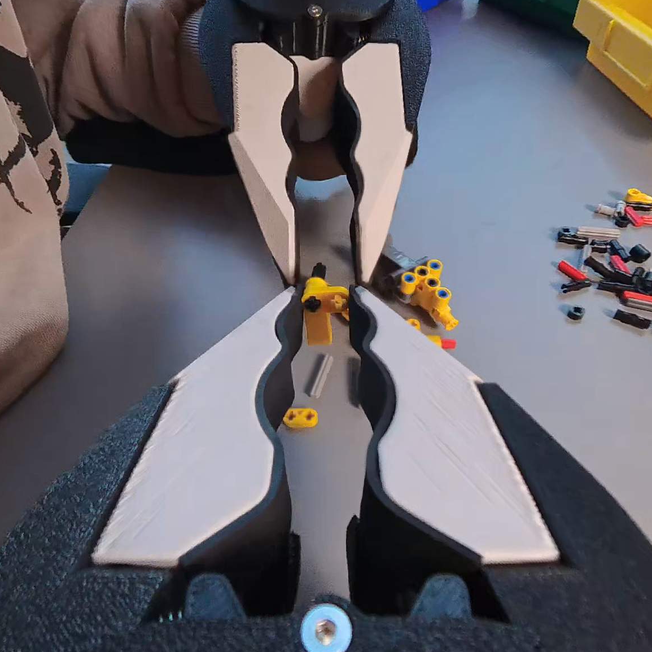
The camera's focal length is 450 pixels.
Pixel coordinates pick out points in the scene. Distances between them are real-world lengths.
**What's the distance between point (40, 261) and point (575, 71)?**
46.5 cm

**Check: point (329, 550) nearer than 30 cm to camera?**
Yes

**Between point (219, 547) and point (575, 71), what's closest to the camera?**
Point (219, 547)

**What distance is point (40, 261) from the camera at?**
24.5 cm

